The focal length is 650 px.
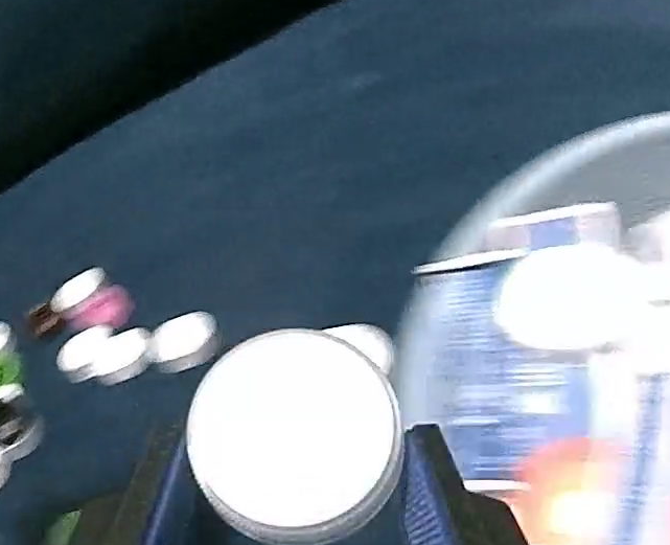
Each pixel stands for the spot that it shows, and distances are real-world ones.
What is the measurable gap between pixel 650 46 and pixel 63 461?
47.4 centimetres

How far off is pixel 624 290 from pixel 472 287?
51 millimetres

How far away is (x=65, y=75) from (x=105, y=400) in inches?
12.77

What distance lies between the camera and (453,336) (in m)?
0.204

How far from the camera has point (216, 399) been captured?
0.110 m

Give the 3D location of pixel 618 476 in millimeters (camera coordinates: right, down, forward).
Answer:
(72, 51, 146)

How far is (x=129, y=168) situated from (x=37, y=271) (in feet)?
0.373

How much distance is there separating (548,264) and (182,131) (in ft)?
1.252

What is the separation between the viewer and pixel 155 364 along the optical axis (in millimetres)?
335

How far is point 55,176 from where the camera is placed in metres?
0.532

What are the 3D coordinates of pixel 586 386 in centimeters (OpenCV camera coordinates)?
(7.4, 3.2, 17.5)

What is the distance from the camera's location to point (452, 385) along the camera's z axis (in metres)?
0.193

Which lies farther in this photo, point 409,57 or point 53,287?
point 409,57

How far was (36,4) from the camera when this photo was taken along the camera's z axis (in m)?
0.475

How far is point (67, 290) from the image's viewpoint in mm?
393

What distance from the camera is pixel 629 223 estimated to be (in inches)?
9.84

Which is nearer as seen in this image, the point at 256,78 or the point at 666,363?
the point at 666,363

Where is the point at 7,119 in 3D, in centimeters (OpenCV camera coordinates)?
(-28.8, -13.8, 50.7)

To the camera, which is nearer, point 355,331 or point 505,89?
point 355,331

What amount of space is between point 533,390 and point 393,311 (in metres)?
0.139

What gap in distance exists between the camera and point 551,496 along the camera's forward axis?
15.7 cm

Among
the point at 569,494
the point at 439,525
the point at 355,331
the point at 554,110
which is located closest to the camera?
the point at 439,525

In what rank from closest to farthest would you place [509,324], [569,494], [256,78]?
[569,494], [509,324], [256,78]
